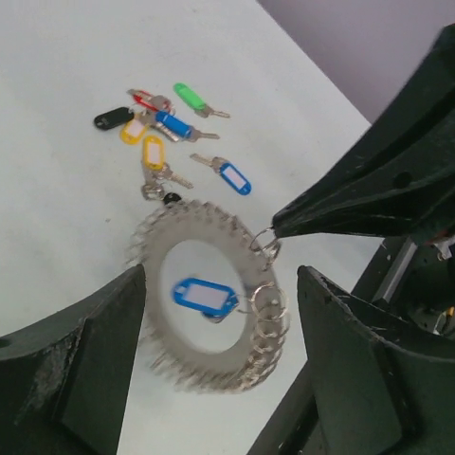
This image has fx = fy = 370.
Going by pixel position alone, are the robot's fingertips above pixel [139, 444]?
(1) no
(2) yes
2
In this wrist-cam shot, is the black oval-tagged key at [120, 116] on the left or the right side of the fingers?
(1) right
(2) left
2
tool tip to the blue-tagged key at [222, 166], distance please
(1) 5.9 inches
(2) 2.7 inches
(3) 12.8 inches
3
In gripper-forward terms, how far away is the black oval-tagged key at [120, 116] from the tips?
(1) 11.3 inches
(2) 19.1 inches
1
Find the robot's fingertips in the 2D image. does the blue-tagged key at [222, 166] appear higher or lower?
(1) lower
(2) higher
2
